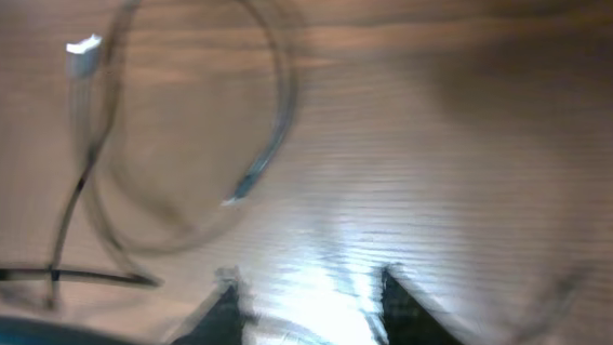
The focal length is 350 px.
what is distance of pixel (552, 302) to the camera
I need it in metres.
Roughly 0.195 metres from the viewpoint.
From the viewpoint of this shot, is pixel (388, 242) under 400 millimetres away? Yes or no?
Yes.
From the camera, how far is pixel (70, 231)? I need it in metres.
Somewhere near 0.320 metres.
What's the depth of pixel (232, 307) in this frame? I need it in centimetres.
Estimated at 7.8 centimetres.
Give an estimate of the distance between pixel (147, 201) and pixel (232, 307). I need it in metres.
Around 0.238 metres.
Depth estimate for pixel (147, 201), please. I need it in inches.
It's about 11.3 inches away.
